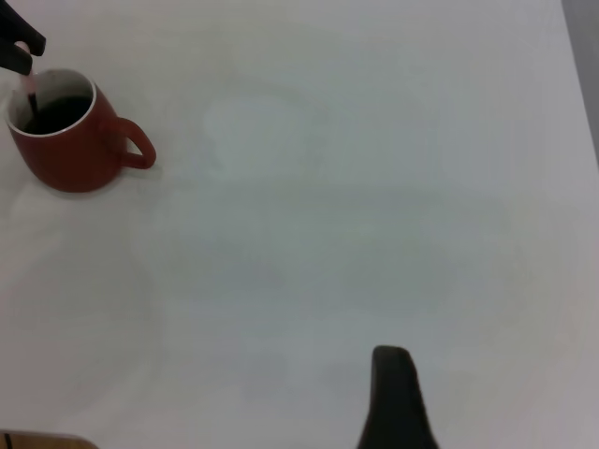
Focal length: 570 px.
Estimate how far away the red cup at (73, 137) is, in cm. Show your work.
Physical size ≈ 10.2 cm
Edge pixels: (36, 175), (108, 103)
Size in the image = sqrt((108 - 36)^2 + (175 - 103)^2) = 102 px
Distance = focal length * physical size / size in the image = 570 * 10.2 / 102 = 57.0 cm
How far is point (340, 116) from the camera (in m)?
0.622
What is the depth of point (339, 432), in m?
0.460
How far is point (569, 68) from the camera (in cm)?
65.7
